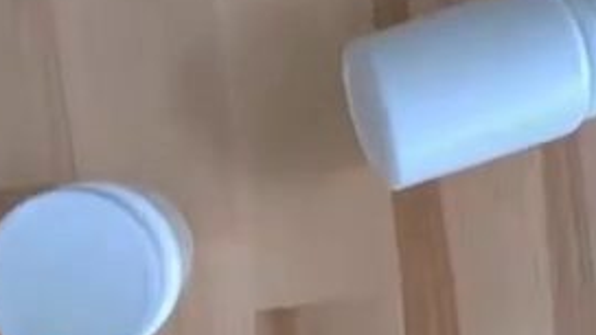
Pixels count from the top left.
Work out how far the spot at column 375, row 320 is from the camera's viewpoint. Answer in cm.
approximately 20.9 centimeters
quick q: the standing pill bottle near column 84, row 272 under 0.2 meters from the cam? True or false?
true
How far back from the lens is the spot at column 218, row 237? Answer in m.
approximately 0.205 meters
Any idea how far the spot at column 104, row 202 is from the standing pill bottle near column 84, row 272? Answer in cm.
approximately 1.4 centimeters
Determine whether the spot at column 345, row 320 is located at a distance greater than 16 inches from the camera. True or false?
false
